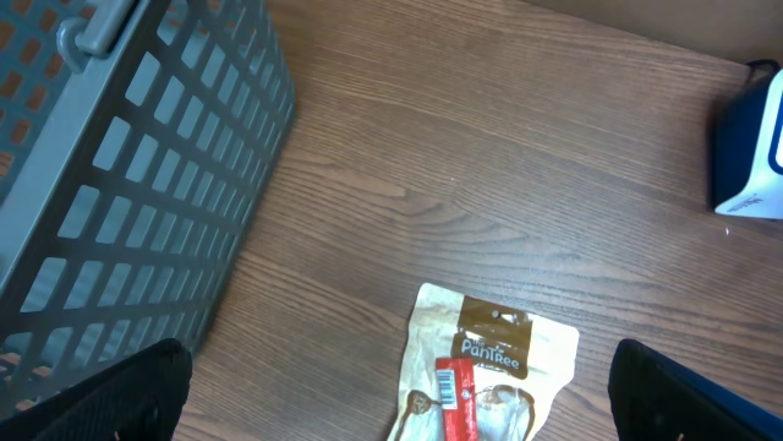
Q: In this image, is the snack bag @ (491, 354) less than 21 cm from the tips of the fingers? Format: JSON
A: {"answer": false}
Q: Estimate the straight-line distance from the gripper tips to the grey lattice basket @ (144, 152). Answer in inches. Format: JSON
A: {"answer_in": 7.6}
